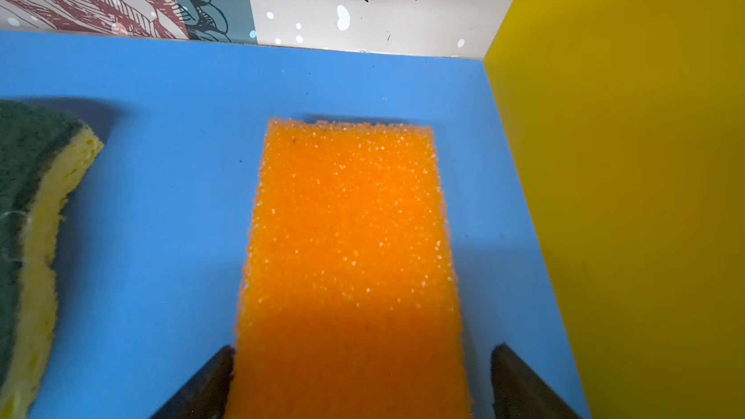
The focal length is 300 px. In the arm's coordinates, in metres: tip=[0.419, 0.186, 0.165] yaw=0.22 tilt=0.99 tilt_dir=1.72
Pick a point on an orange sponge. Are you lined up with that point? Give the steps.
Orange sponge: at (346, 250)
Going straight down, the gripper lands at: (363, 357)
Error right in the image ≈ -0.007 m
Error up in the image ≈ 0.029 m
Image right, in the arm's axes = (cos(yaw), sin(yaw)) = (cos(0.22), sin(0.22)) = (0.976, 0.218)
Image up, in the arm's axes = (-sin(yaw), cos(yaw)) = (-0.218, 0.976)
Move = error right × image right + error up × image up = -0.007 × (0.976, 0.218) + 0.029 × (-0.218, 0.976) = (-0.013, 0.027) m
New position = tip + move = (0.419, 0.186) + (-0.013, 0.027) = (0.406, 0.213) m
Length of the move = √((-0.013)² + 0.027²) = 0.030 m
Lined up (within 0.02 m)? 0.030 ≥ 0.02, so no
